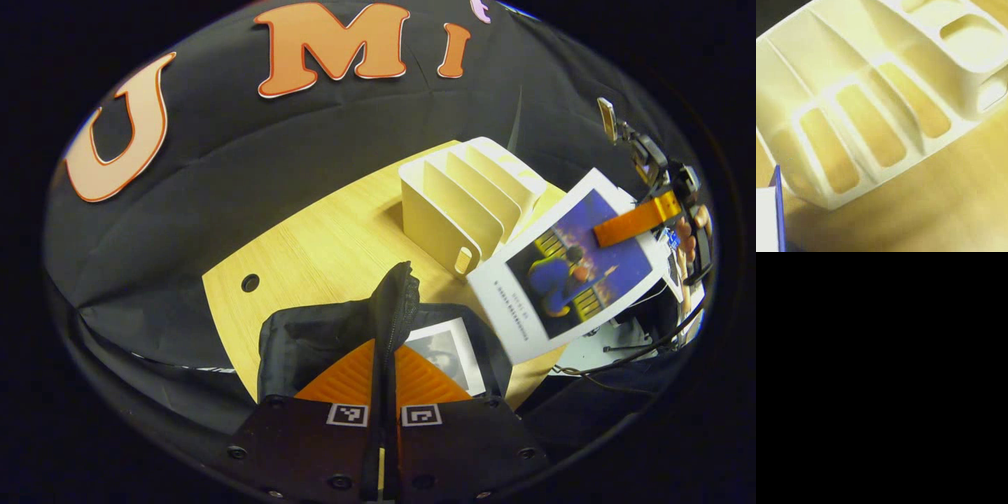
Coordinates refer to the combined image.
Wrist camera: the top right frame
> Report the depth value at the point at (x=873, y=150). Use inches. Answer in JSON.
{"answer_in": 17}
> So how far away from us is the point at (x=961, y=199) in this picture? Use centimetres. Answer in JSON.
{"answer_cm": 37}
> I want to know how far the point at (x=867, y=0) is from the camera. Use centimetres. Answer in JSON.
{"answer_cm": 38}
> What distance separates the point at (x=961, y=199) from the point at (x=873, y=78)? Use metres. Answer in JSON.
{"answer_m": 0.27}
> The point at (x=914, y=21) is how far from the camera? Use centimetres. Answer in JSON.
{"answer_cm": 33}
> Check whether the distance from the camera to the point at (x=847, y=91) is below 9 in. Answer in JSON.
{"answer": false}
